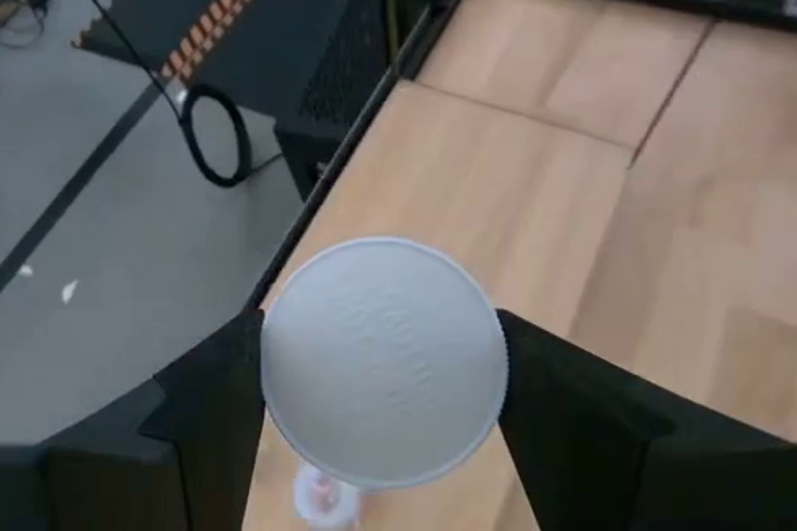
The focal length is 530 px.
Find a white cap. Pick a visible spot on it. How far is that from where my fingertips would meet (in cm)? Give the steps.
Where the fingertips would meet: at (387, 335), depth ≈ 11.0 cm
White cap: at (383, 341), depth ≈ 9.0 cm
Forward = object depth − fingertip depth = 9.0 − 11.0 = -2.0 cm
Right of the fingertips ≈ -0.2 cm
Down from the fingertips ≈ -0.2 cm
Total distance = √(forward² + right² + down²) = √((-2.0)² + (-0.2)² + (-0.2)²) = 2.0 cm
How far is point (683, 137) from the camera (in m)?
0.43
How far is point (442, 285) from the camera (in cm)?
9.0
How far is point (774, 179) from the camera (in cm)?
39.8
